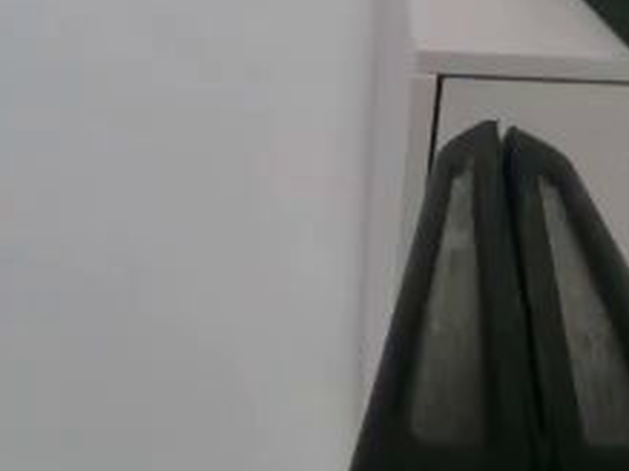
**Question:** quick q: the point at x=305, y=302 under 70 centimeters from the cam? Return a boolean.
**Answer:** False

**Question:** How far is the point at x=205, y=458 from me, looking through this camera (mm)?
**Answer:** Around 996 millimeters

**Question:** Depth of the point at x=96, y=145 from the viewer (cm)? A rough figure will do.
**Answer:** Around 76 centimeters

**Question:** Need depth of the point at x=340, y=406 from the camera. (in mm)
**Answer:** Around 943 millimeters

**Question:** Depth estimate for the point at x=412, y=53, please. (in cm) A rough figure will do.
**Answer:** Around 37 centimeters

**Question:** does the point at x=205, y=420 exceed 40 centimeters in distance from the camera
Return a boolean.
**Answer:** True

